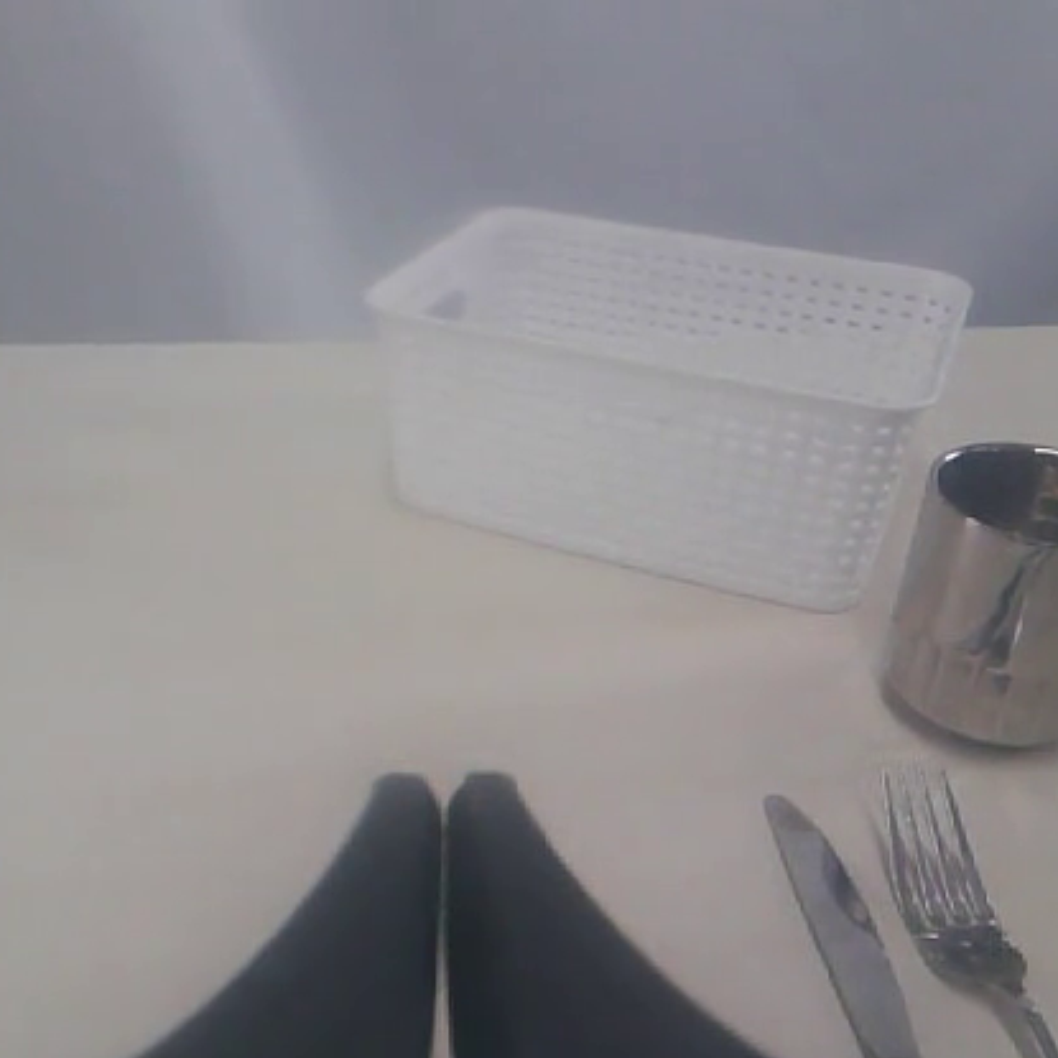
Question: the white basket at (661, 444) how wide
Answer: Around 7.8 inches across.

Question: Of the steel cup at (1015, 592) and the white basket at (661, 444), which one is farther from the camera?
Answer: The white basket is more distant.

Question: Tell me the distance from the viewpoint to the fork at (980, 954).
Answer: I'd say 13.4 inches.

Question: Depth of the knife at (850, 954) from the viewer?
Answer: I'd estimate 13.3 inches.

